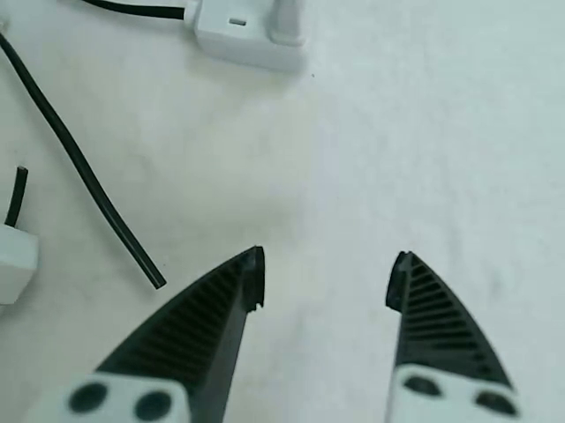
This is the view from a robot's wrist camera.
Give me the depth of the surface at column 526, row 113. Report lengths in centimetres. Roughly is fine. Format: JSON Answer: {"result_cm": 18}
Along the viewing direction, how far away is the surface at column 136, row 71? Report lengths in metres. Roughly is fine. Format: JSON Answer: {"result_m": 0.18}
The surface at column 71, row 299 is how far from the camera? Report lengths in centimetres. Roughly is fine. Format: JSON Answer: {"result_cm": 18}
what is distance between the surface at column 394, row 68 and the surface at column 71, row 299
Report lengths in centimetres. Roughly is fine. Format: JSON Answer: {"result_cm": 18}
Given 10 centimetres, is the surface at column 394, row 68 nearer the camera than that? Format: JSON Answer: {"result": false}
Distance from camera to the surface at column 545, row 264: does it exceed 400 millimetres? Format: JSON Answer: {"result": false}
